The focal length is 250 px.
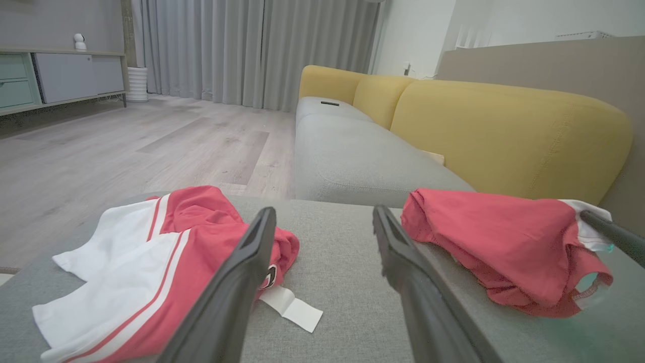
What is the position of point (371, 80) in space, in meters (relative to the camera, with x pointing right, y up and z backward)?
(0.448, 1.042, -2.265)

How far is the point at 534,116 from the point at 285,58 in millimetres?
3319

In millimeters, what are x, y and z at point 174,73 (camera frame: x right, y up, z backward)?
(-2030, 1626, -3284)

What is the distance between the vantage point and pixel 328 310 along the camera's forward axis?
0.813 ft

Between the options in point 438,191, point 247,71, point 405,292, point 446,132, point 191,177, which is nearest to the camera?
point 405,292

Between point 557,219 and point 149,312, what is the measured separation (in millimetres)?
400

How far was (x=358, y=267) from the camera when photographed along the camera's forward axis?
0.309 metres

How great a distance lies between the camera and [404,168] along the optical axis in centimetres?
79.2

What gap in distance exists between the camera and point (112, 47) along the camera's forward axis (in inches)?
99.57

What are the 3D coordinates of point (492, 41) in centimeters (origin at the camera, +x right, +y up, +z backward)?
(113.5, 101.7, -159.7)

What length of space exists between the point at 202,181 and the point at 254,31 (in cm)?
283.8

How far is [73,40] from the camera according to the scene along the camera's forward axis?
2.056 metres

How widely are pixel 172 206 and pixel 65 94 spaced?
227.8 cm

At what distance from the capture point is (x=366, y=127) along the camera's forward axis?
1.306 metres

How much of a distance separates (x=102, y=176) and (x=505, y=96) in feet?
5.686

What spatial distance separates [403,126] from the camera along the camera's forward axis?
1497 millimetres

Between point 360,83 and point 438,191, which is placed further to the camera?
point 360,83

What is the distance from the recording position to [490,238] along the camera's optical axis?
28.0 centimetres

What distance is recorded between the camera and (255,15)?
309.9 centimetres

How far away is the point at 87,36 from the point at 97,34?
126 millimetres

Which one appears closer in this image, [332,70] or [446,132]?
[446,132]

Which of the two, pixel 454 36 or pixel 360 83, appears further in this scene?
pixel 360 83

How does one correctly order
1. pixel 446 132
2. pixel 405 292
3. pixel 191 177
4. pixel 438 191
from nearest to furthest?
1. pixel 405 292
2. pixel 438 191
3. pixel 446 132
4. pixel 191 177
